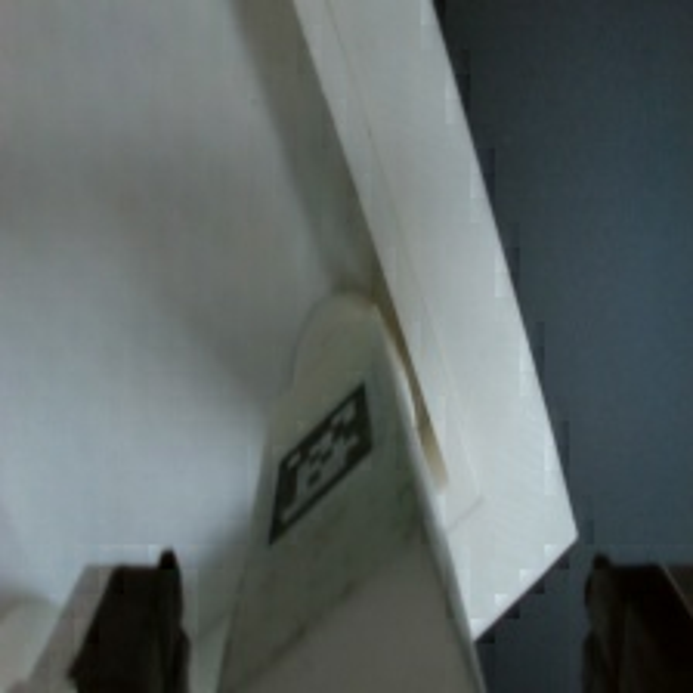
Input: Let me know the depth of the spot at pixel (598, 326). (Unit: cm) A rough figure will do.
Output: about 15 cm
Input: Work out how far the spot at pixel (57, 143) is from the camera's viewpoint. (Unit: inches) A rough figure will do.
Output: about 5 in
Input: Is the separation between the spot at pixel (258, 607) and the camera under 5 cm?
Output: nope
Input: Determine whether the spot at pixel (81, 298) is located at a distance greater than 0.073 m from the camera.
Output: yep
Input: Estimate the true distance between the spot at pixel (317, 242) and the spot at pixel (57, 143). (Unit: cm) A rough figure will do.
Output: about 7 cm
